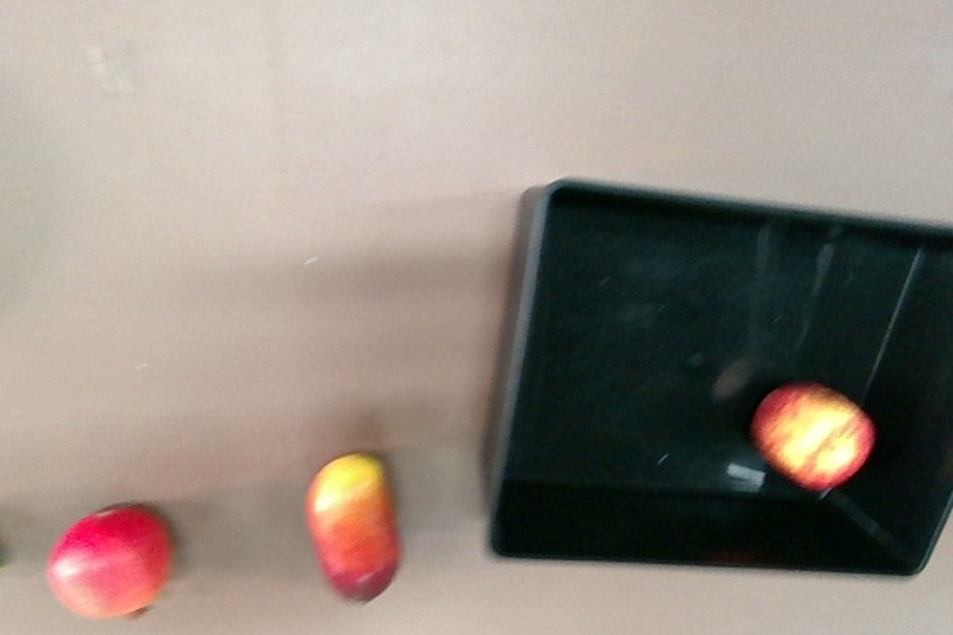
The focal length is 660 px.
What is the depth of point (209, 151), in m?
0.42
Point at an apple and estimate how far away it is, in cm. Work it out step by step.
Pixel: (809, 430)
Edge pixels: (784, 475), (839, 393)
Apparent size = √((839 − 784)² + (475 − 393)²) = 99 px
True size ≈ 6.9 cm
Distance = focal length × true size / apparent size = 660 × 6.9 / 99 = 46.0 cm
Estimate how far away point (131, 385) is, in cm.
47.4
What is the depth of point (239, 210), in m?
0.43
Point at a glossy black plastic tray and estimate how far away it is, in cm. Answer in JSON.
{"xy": [664, 310], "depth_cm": 48.1}
